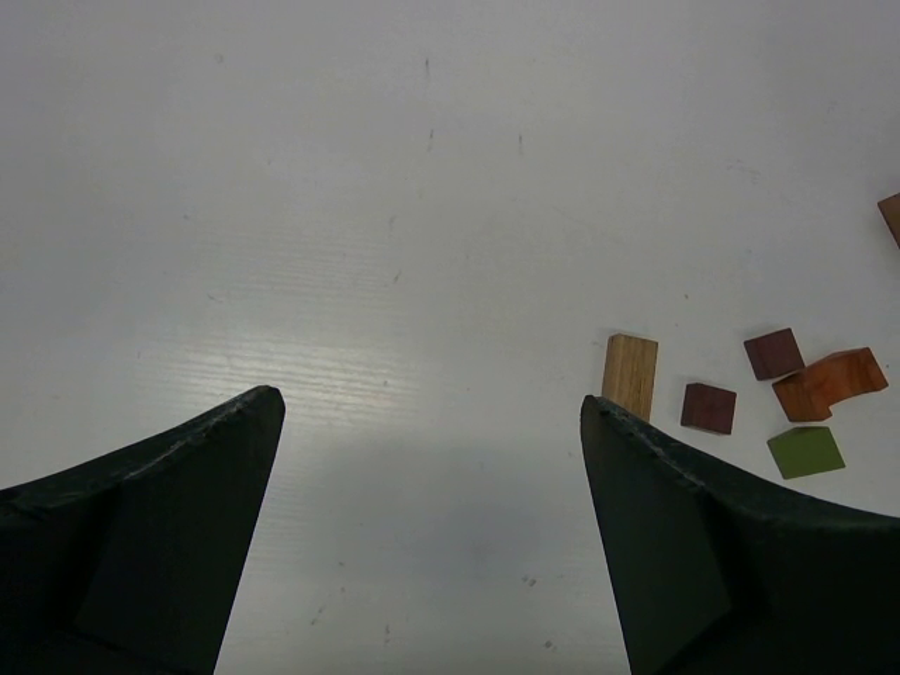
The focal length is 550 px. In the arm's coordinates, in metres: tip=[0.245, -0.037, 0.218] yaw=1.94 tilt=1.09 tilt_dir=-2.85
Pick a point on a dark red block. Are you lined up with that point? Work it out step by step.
Dark red block: pixel (708, 411)
Spot straight below the gripper: (391, 433)
Gap right in the picture ≈ 0.208 m
Gap up in the picture ≈ 0.017 m
Picture right, in the arm's axes = (cos(yaw), sin(yaw)) = (cos(1.94), sin(1.94)) = (-0.361, 0.933)
Picture up, in the arm's axes = (-sin(yaw), cos(yaw)) = (-0.933, -0.361)
Move = gap right × picture right + gap up × picture up = 0.208 × (-0.361, 0.933) + 0.017 × (-0.933, -0.361) = (-0.091, 0.188) m
New position = tip + move = (0.245, -0.037) + (-0.091, 0.188) = (0.154, 0.151) m
Distance to move = √((-0.091)² + 0.188²) = 0.209 m
Lined up (within 0.02 m)? 0.209 ≥ 0.02, so no
